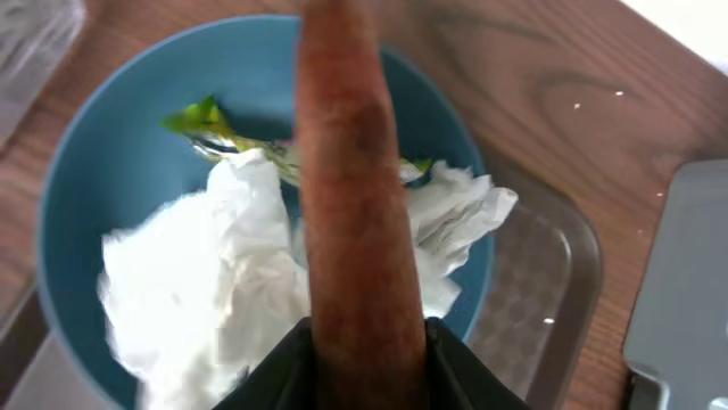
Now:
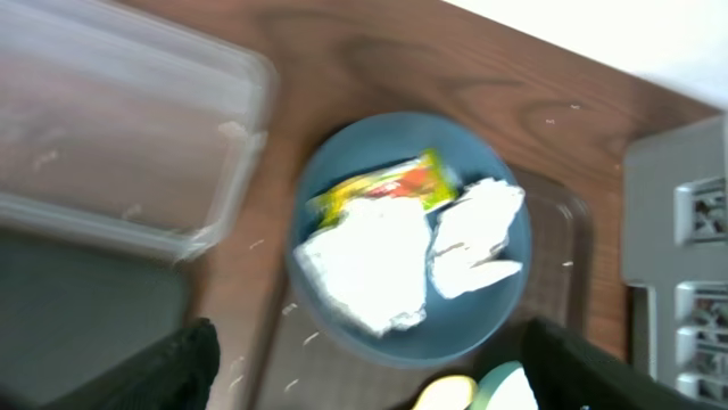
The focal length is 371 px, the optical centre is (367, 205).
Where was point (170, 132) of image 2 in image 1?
out of view
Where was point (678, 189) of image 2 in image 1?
out of view
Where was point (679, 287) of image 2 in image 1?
[714, 404]
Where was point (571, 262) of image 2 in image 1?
[555, 319]
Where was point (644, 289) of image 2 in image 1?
[655, 385]
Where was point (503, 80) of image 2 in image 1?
[521, 28]
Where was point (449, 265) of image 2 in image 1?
hidden
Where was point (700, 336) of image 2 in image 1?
out of view
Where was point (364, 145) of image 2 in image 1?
[257, 67]
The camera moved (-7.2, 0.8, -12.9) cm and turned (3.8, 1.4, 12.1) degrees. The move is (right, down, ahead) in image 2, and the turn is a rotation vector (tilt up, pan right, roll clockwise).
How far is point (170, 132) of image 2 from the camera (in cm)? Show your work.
Same point in image 1: out of view, so can't triangulate
Depth ≈ 31.1 cm
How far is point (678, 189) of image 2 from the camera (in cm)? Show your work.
Same point in image 1: out of view, so can't triangulate
Depth ≈ 36.4 cm
